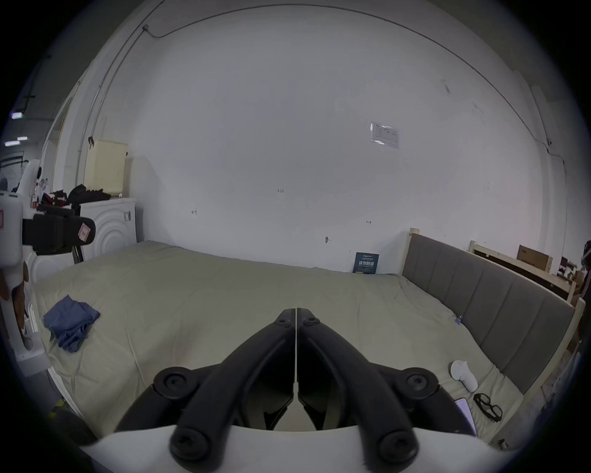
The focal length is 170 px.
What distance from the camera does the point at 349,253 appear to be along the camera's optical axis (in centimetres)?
116.3

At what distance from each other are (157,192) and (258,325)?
1.394 meters

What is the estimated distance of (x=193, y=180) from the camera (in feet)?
3.677

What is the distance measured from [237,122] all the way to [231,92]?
0.300 meters

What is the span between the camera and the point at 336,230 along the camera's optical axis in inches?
44.84

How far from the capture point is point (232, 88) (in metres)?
0.970

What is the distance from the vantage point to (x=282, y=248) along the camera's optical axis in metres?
1.176

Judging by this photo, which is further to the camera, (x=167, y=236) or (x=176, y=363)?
(x=167, y=236)

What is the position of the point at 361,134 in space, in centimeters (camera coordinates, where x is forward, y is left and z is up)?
(100.9, -44.7, 69.8)

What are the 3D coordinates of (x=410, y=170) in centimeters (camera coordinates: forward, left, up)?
(103.1, -82.9, 47.6)

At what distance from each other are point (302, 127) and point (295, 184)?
401 mm

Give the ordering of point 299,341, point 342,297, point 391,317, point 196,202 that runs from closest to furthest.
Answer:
point 299,341, point 391,317, point 342,297, point 196,202

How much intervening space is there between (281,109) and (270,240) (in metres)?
0.927

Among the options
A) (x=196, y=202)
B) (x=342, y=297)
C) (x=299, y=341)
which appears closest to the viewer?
(x=299, y=341)

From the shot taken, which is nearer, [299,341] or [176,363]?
[299,341]

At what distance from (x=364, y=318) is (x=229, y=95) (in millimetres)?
1634

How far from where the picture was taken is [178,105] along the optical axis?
0.999 metres

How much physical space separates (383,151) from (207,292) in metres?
1.332

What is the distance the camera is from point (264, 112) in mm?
1009

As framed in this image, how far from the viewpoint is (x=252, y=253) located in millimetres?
1193

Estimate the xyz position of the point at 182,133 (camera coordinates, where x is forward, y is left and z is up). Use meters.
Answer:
(1.051, 0.909, 0.832)

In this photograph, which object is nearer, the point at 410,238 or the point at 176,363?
the point at 176,363

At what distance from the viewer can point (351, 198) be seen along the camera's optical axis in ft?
3.595
